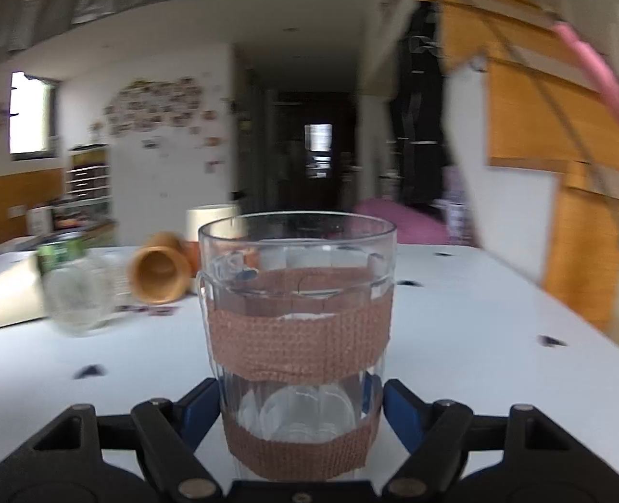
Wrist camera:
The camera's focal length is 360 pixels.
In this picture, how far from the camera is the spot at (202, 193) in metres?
2.83 metres

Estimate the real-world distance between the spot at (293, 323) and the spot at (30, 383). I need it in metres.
0.28 metres

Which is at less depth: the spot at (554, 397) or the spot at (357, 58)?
The spot at (554, 397)

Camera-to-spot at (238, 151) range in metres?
3.02 metres

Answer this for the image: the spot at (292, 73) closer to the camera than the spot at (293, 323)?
No

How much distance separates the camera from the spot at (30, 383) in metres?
0.22 metres

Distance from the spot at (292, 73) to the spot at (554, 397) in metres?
3.94 metres

